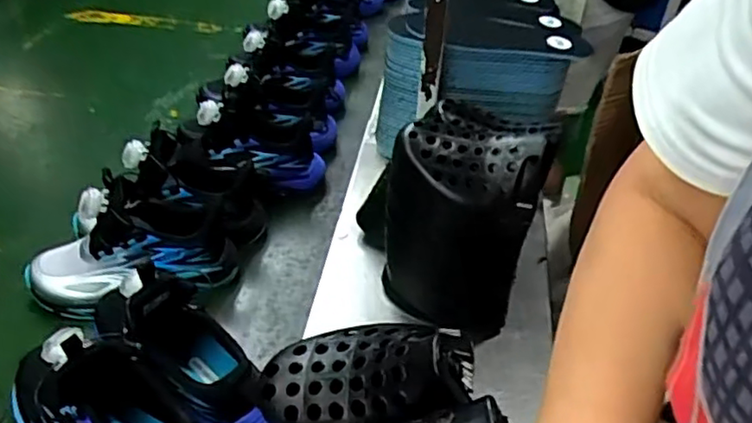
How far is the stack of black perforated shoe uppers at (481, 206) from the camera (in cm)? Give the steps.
Endpoints: (488, 111), (426, 321)
Physical span ≈ 20.1 cm
Span in the image = √((488 - 426)² + (321 - 111)²) = 219 px
Focal length ≈ 640 px
Depth = focal length · physical span / span in the image = 640 · 20.1 / 219 = 58.7 cm
